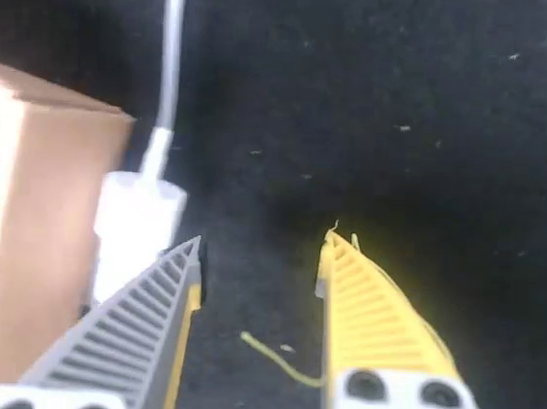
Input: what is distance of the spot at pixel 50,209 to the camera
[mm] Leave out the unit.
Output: 122
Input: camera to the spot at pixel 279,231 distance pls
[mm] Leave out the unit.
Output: 150
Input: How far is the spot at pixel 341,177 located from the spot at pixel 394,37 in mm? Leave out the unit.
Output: 46
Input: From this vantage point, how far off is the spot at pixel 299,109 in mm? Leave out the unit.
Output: 145
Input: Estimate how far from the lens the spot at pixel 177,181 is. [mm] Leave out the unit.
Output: 155
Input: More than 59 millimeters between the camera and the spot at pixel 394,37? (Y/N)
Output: Y
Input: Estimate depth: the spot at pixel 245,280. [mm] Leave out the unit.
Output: 154
